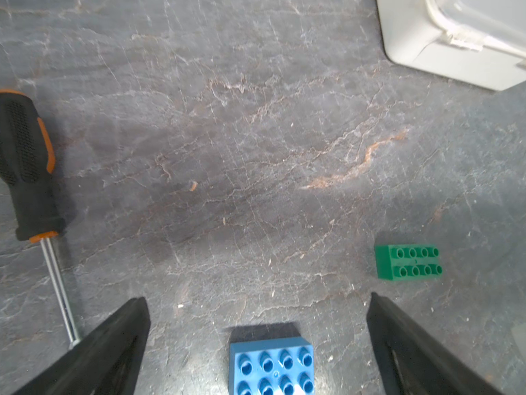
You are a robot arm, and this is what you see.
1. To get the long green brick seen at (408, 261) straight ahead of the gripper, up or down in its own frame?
down
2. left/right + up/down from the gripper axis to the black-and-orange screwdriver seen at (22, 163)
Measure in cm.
left: 14.6 cm and up: 3.5 cm
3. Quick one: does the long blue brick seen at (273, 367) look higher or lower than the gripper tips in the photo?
lower
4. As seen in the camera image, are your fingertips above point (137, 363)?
yes
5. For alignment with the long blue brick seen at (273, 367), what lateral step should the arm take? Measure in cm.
right: 1.3 cm
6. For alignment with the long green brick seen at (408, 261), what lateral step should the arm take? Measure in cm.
right: 15.2 cm
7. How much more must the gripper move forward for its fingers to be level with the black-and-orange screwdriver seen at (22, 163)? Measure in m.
0.072 m
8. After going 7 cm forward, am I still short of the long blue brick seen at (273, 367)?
no
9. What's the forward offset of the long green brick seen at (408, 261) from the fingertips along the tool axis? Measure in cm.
10.8 cm
